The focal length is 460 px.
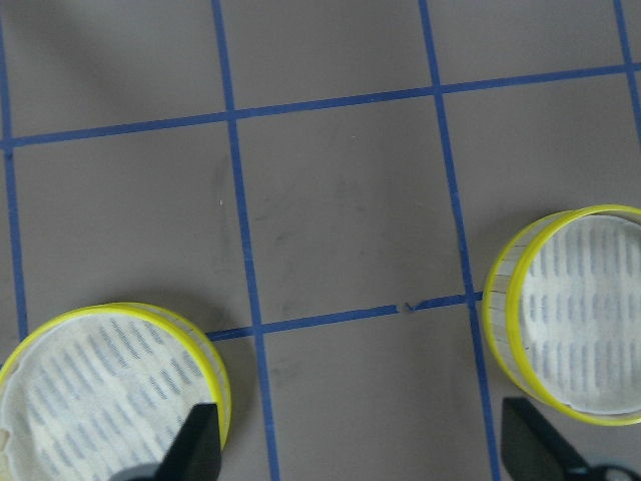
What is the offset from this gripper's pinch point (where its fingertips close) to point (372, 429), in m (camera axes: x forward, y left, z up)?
(0.344, -0.039, -0.149)

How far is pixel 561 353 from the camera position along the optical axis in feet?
1.628

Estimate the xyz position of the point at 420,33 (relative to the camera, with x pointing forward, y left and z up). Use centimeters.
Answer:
(53.8, -10.9, 23.7)

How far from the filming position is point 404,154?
0.527m

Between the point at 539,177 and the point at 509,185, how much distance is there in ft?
0.123

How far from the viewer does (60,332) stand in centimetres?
44.6

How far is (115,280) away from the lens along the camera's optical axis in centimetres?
49.6

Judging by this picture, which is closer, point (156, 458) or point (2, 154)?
point (156, 458)

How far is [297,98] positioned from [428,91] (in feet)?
0.493

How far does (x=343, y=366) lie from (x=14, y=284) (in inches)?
14.23

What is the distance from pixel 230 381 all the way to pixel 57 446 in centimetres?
17.2

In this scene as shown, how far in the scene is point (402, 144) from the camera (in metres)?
0.527

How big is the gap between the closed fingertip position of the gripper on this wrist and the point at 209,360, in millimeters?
325

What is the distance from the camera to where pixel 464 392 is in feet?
1.686

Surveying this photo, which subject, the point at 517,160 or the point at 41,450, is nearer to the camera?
the point at 41,450

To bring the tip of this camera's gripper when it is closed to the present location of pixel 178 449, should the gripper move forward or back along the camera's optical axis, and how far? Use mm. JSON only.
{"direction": "back", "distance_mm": 43}

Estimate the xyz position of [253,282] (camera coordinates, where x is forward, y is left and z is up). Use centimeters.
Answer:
(50.6, 7.9, -4.9)

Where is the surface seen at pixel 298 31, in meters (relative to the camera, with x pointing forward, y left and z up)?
(0.529, 0.032, 0.236)

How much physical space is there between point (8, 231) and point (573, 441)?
66.3 centimetres

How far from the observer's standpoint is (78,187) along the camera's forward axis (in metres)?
0.502

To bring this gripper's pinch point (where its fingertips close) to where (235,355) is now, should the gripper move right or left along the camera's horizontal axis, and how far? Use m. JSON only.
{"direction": "left", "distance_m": 0.108}

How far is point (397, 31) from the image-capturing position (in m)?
0.537

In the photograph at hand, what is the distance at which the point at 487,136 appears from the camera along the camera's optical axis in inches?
21.04

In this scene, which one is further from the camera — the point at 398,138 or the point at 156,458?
the point at 398,138

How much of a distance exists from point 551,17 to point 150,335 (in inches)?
22.77
